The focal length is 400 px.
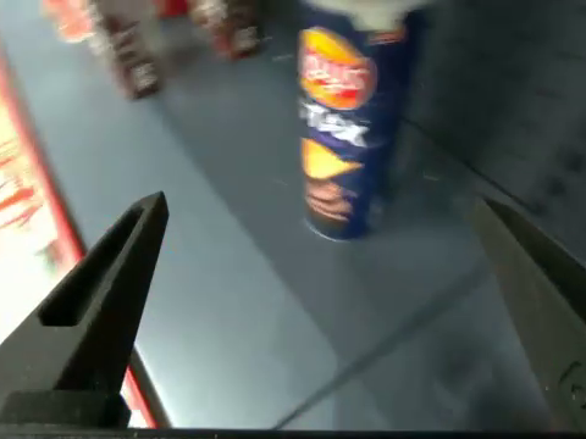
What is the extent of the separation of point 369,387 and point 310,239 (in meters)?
0.138

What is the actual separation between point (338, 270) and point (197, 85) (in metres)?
0.286

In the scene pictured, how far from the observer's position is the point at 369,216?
34.0 centimetres

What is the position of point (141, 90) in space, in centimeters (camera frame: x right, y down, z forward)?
(-17.7, -15.0, 46.4)

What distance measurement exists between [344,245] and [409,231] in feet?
0.207

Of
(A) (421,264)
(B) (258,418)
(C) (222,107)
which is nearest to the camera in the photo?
(B) (258,418)

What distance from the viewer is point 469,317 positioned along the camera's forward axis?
327 millimetres

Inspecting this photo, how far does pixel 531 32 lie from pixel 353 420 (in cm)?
30.0

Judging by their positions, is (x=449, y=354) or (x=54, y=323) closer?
(x=54, y=323)

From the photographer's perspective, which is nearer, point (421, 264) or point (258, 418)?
point (258, 418)

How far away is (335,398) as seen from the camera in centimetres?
29.2

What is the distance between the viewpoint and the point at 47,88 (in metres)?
0.506

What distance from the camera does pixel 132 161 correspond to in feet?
1.435

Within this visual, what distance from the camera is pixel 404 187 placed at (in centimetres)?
39.6

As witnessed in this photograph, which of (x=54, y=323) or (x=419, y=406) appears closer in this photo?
(x=54, y=323)

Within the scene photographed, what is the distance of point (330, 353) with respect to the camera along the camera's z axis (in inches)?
12.30

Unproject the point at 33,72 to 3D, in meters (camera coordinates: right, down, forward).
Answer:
(-0.343, -0.195, 0.526)

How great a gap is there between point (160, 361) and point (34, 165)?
271 millimetres

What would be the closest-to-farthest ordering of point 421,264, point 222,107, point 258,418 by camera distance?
point 258,418
point 421,264
point 222,107

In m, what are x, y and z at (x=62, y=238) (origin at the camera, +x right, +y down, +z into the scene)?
(-0.215, 0.018, 0.373)

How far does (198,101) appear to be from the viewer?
46.9 cm

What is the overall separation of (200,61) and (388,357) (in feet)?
1.328

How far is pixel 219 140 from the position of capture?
17.43 inches
